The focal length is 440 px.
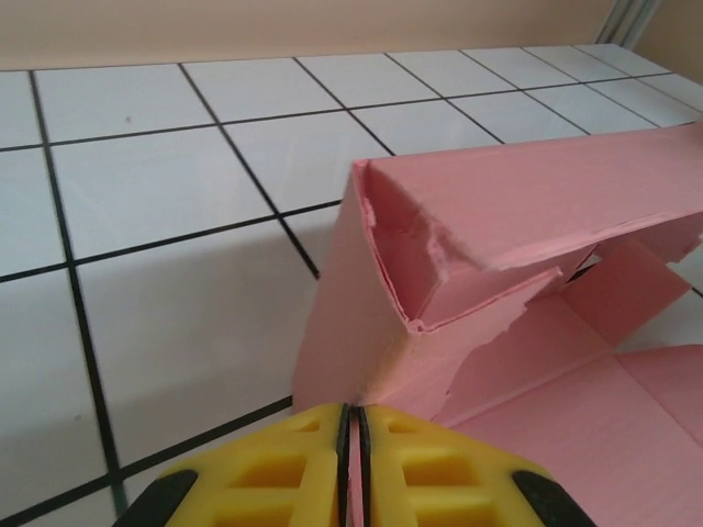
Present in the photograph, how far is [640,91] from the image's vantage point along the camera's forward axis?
0.48 metres

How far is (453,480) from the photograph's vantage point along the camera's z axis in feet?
0.24

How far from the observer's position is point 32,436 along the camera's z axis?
5.51 inches

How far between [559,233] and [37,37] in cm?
38.6

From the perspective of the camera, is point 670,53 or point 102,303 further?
point 670,53

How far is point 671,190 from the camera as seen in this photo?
0.11 m

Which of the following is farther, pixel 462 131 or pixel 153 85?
pixel 462 131

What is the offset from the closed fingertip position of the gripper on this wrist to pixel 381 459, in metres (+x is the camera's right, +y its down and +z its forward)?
(0.004, -0.004, -0.026)

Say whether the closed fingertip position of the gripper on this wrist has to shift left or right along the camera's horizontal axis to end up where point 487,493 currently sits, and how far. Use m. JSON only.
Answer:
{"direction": "right", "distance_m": 0.017}

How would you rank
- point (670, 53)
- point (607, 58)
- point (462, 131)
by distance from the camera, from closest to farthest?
point (462, 131), point (607, 58), point (670, 53)

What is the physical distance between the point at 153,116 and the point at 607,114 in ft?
1.32

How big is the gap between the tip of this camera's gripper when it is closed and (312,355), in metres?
0.04

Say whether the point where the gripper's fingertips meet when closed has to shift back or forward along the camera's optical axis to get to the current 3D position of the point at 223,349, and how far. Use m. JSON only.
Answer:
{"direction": "forward", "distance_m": 0.080}

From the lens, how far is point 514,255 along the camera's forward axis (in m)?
0.07

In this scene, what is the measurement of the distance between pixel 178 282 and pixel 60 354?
0.170 ft

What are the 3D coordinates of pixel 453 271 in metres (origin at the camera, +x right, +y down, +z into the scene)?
(0.018, 0.001, 0.076)

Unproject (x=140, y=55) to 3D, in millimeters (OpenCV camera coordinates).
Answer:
(-166, -167, 342)

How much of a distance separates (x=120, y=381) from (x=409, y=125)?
0.26 meters

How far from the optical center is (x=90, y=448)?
14.0 cm

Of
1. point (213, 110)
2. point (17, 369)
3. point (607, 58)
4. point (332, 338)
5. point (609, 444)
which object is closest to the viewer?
point (332, 338)

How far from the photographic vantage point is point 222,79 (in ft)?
1.10

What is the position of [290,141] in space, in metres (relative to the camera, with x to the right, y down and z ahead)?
(-0.039, -0.083, 0.290)

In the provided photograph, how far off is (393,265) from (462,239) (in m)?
0.02

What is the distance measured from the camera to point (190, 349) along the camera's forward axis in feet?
0.56

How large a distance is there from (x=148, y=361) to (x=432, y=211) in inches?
5.26

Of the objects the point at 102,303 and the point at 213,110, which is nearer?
the point at 102,303

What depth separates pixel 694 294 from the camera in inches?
9.70
